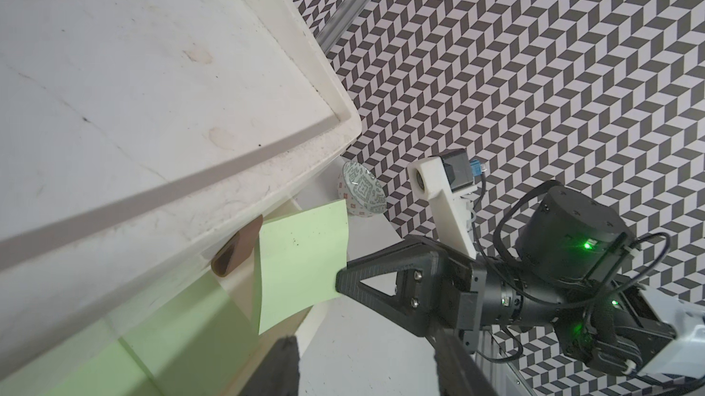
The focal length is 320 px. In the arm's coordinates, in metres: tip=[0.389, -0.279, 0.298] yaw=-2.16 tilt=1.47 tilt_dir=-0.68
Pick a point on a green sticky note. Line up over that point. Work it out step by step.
Green sticky note: pixel (300, 252)
Spot straight below the gripper: (283, 391)
Error right in the picture ≈ 0.020 m
Error up in the picture ≈ 0.098 m
Picture right, in the arm's axes = (cos(yaw), sin(yaw)) = (cos(-2.16), sin(-2.16)) = (-0.556, -0.831)
Picture up, in the arm's axes = (-sin(yaw), cos(yaw)) = (0.831, -0.556)
Move = error right × picture right + error up × picture up = 0.020 × (-0.556, -0.831) + 0.098 × (0.831, -0.556) = (0.070, -0.071) m
Target = tip + move = (0.389, -0.279) + (0.070, -0.071) = (0.459, -0.350) m
Distance to move = √(0.070² + (-0.071)²) = 0.100 m
Lined up already (within 0.02 m)? 0.100 ≥ 0.02, so no
